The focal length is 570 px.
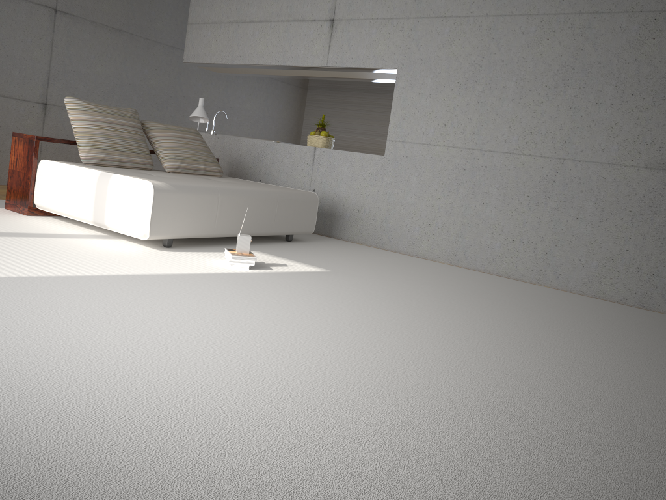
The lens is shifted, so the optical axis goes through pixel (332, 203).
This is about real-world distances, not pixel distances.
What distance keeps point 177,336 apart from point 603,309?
139 inches

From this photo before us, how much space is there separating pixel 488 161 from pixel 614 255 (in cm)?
142

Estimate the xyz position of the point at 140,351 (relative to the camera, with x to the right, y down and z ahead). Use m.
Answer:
(-0.76, 0.58, 2.26)

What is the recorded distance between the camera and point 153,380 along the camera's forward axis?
2.01 m

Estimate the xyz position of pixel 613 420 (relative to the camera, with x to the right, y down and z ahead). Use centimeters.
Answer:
(110, 85, 225)

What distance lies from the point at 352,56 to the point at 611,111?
2.83 metres

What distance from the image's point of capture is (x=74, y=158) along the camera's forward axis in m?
7.97

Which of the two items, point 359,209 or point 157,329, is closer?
point 157,329

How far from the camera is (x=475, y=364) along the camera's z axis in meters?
2.70

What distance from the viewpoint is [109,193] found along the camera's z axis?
177 inches

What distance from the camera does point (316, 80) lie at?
11.9 metres

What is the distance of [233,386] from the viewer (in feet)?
6.75

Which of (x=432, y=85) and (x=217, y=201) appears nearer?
(x=217, y=201)

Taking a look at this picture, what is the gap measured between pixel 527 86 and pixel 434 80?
3.18ft

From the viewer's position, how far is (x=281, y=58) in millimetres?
7142

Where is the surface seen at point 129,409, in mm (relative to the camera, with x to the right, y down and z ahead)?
(-627, 633, 1769)

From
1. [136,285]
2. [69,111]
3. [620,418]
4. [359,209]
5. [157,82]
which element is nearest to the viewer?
[620,418]

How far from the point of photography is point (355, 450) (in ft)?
5.64

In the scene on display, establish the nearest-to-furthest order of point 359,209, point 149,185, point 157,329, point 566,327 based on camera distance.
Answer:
point 157,329 → point 566,327 → point 149,185 → point 359,209

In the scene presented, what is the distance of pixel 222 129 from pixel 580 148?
6.58 metres

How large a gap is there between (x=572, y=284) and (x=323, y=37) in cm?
386

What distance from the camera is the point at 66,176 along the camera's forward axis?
4.84m

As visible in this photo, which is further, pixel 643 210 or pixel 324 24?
pixel 324 24
